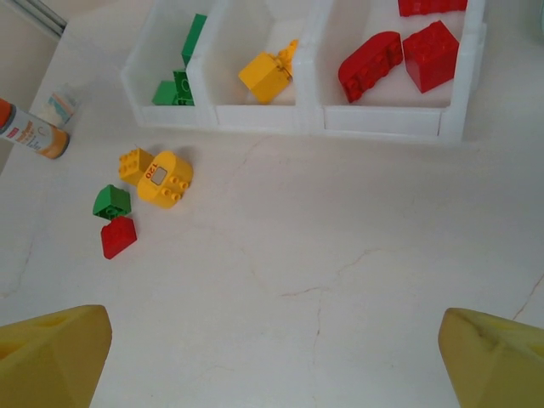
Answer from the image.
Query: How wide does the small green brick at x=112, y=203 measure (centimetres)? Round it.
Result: 4 centimetres.
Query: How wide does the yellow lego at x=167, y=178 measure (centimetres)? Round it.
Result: 5 centimetres.
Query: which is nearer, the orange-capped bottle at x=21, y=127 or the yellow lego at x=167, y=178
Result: The yellow lego.
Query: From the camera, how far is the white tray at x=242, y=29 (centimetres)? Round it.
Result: 36 centimetres.
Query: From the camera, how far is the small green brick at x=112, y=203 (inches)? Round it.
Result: 16 inches.
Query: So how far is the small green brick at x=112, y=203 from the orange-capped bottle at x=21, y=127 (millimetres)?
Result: 229 millimetres.
